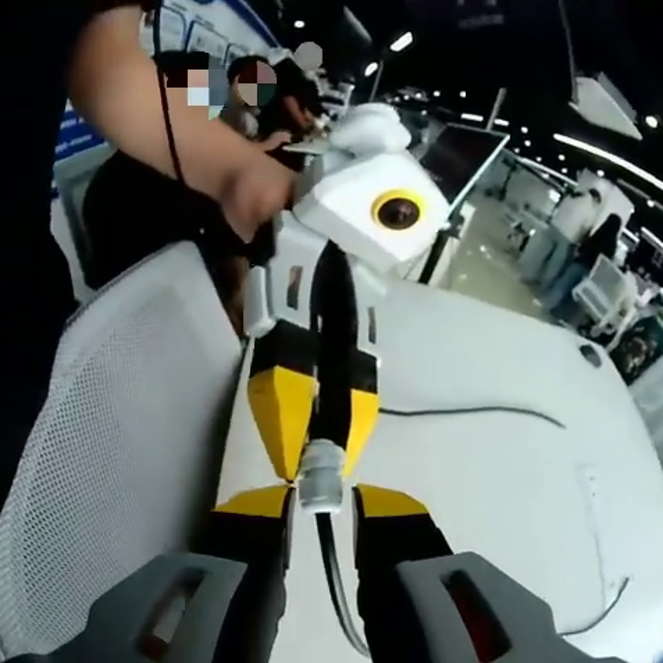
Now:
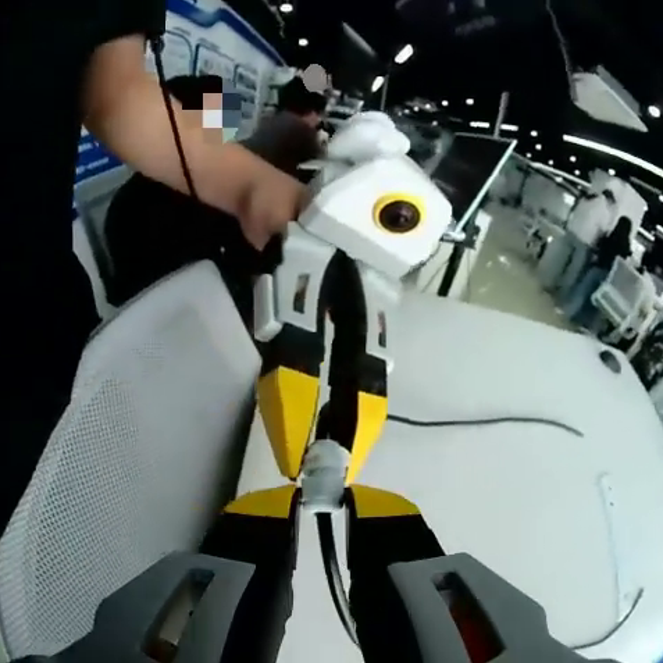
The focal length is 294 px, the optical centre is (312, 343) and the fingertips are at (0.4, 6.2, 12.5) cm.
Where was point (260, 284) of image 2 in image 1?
[252, 277]
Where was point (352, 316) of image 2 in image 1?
[343, 311]
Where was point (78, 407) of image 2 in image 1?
[57, 399]
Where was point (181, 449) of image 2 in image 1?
[161, 441]
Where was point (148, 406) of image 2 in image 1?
[127, 396]
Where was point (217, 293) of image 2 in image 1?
[197, 277]
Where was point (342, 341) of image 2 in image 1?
[333, 336]
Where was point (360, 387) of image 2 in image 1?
[352, 384]
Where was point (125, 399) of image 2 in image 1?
[104, 389]
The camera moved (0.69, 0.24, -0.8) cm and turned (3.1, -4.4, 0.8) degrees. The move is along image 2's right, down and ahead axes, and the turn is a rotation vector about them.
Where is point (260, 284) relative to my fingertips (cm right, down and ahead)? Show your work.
In image 1: (252, 277)
Lens distortion: too large to triangulate
Depth ≈ 14.4 cm
Right of the camera = (x − centre x) × depth ÷ focal length = (260 − 312) × 14.4 ÷ 294 = -2.5 cm
Down from the camera = (y − centre y) × depth ÷ focal length = (284 − 343) × 14.4 ÷ 294 = -2.9 cm
From the fingertips = (right, down, depth) − fingertips = (-2.5, -2.9, 14.4) − (0.4, 6.2, 12.5) = (-2.9, -9.1, 1.9) cm
Between the fingers? no
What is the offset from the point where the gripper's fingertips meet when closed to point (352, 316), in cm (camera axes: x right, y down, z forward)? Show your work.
In image 1: (343, 311)
Lens distortion: small
With the camera's turn undone = (343, 311) rotated by (-3.1, 4.4, -0.8) degrees = (366, 326)
Disparity in x = 366 − 352 = 14 px
Pixels from centre = 366 − 312 = 54 px
Depth = (focal length × move right − pixels from centre × move ahead) ÷ disparity = (294 × 0.69 − 54 × (-0.8)) ÷ 14 = (202.86 − (-43.2)) ÷ 14 = 246.06 ÷ 14 = 17.6 cm
Right of the camera = (x − centre x) × depth ÷ focal length = (352 − 312) × 17.6 ÷ 294 = 2.4 cm
Down from the camera = (y − centre y) × depth ÷ focal length = (316 − 343) × 17.6 ÷ 294 = -1.6 cm
From the fingertips = (right, down, depth) − fingertips = (2.4, -1.6, 17.6) − (0.4, 6.2, 12.5) = (2.0, -7.8, 5.1) cm
Between the fingers? no
